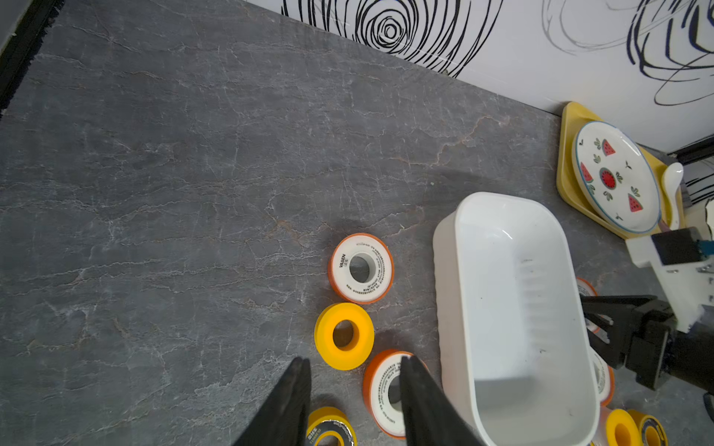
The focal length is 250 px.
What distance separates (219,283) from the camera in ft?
0.810

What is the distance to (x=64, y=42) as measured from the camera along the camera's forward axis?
10.34 inches

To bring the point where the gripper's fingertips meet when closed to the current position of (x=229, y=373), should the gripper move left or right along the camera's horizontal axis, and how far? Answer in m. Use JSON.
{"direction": "left", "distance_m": 0.116}

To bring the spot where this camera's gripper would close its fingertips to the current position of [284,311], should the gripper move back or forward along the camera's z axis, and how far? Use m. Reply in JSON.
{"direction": "forward", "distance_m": 0.162}

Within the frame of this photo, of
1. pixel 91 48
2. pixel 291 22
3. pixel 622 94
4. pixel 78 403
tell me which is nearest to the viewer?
pixel 78 403

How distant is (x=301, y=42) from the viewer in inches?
13.80

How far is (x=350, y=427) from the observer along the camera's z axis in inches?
9.18

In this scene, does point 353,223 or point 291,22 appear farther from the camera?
point 291,22

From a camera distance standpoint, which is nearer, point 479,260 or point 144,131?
point 144,131

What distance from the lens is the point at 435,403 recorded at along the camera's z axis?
0.219ft

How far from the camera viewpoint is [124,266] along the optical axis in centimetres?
22.9

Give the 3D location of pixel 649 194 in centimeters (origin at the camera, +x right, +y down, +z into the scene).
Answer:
(55.8, -5.6, 47.1)

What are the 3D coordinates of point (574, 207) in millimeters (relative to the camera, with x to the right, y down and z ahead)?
(368, -29, 418)

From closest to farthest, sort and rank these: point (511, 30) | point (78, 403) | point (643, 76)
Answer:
point (78, 403) → point (511, 30) → point (643, 76)

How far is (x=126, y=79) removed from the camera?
27.1 cm

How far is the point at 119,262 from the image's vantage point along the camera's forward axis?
0.750ft

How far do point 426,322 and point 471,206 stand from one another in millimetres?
139

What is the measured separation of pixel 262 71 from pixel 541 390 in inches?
20.04

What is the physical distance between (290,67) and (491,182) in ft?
1.089

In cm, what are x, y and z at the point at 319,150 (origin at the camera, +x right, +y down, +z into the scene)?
(-4.4, -8.9, 31.6)

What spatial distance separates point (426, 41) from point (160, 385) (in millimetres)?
531

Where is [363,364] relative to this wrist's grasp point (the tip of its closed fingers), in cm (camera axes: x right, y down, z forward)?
(1.0, 8.8, 17.1)

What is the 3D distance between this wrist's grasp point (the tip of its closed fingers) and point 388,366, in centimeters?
17.9

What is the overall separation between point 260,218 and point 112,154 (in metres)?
0.153

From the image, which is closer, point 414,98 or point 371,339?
point 371,339

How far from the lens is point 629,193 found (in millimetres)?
464

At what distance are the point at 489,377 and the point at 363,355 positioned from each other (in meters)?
0.172
